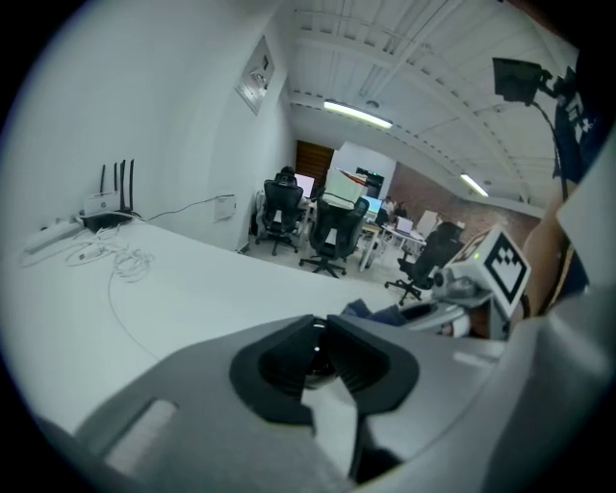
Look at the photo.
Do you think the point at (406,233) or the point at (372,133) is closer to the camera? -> The closer one is the point at (406,233).
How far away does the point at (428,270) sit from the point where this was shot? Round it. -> 4 ft.
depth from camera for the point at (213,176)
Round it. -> Somewhere near 3 ft.
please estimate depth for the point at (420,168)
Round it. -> 10 ft from the camera.
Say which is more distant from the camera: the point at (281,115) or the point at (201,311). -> The point at (281,115) is the more distant one.
